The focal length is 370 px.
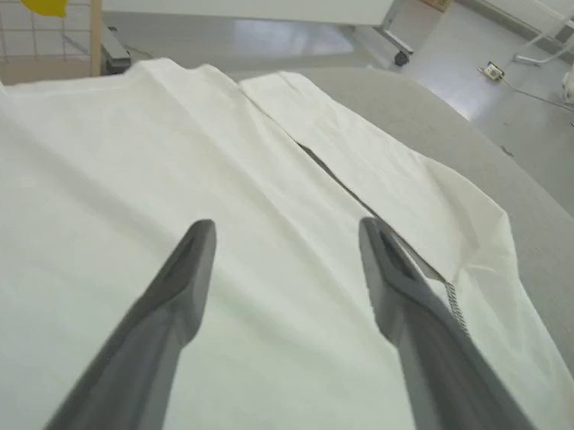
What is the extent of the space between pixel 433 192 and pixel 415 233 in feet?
0.209

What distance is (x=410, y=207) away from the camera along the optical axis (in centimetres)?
28.2

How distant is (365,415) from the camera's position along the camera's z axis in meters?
0.168

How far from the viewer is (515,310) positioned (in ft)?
0.802

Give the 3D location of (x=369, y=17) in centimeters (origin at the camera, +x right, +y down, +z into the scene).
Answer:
(31.0, -75.5, 140.6)

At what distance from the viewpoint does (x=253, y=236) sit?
0.209 meters

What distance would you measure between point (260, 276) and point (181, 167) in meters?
0.085

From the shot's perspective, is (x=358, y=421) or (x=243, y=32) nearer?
(x=358, y=421)

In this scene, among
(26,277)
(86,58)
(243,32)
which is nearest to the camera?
(26,277)

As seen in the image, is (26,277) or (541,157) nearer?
(26,277)

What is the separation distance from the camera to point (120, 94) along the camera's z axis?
0.836ft

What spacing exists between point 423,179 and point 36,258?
0.915 feet

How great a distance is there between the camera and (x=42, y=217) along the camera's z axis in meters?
0.170

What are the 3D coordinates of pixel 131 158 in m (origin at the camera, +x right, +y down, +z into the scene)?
(-0.091, -0.033, 0.215)

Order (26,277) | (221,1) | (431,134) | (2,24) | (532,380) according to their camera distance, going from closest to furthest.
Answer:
(26,277), (532,380), (431,134), (2,24), (221,1)

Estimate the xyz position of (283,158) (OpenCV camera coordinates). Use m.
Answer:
(-0.003, -0.041, 0.266)

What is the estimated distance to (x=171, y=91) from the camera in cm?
27.8

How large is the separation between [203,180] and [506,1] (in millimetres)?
3446

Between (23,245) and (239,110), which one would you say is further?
(239,110)

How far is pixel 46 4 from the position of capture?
0.593 meters

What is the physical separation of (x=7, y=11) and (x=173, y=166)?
1.968 ft

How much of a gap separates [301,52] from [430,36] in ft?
3.417

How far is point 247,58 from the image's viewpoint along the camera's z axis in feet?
3.588
